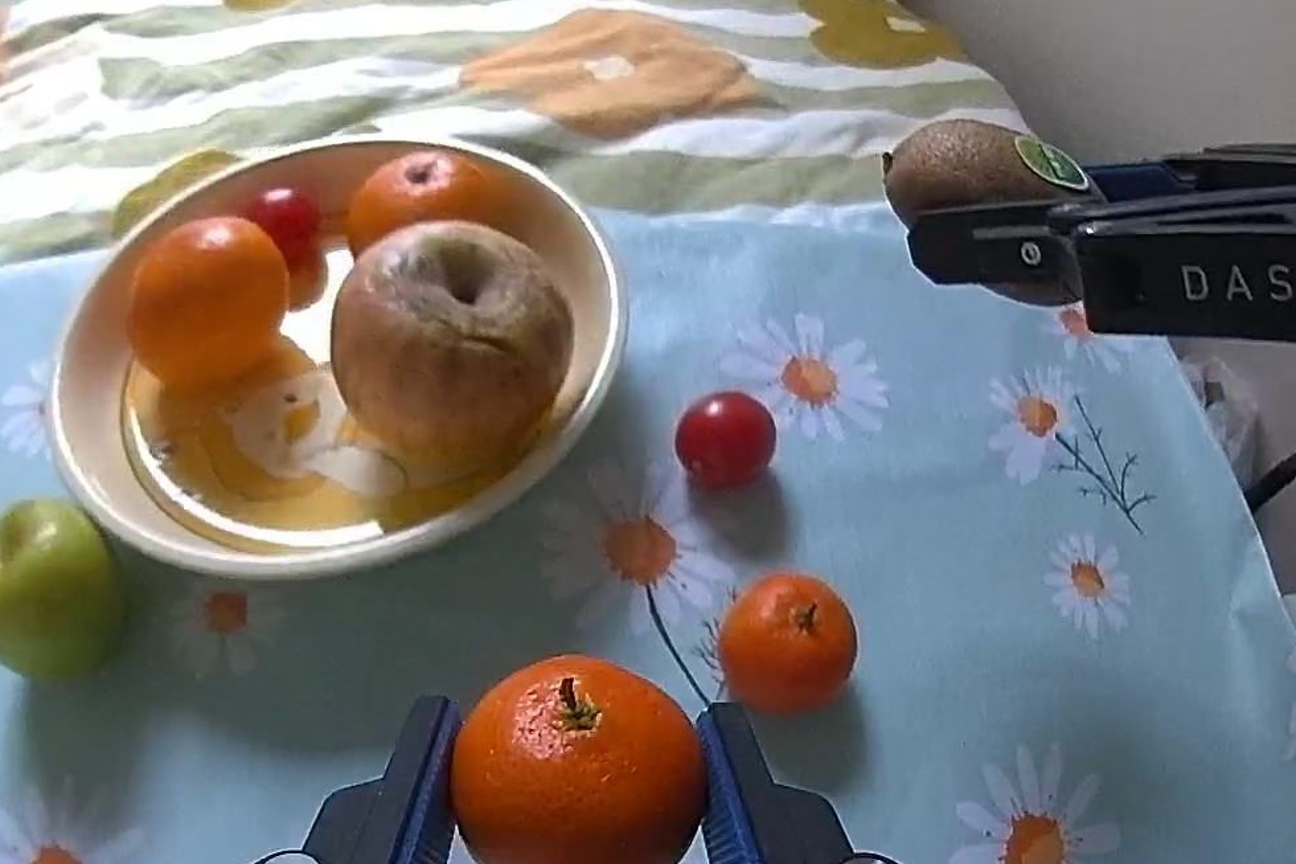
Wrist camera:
> Suppose I flip the picture like a mirror. Where does the red cherry tomato located at column 729, row 435 land relative to the kiwi: left or right?
Right.
> Ranked by vertical place in the image, with rank 1 nearest the top edge, which of the kiwi or the red cherry tomato located at column 729, row 435 has the higher-numbered rank?
The red cherry tomato.
> If the photo were rotated 180 degrees, which side of the red cherry tomato located at column 729, row 435 would the kiwi be on, right or left?
Left.
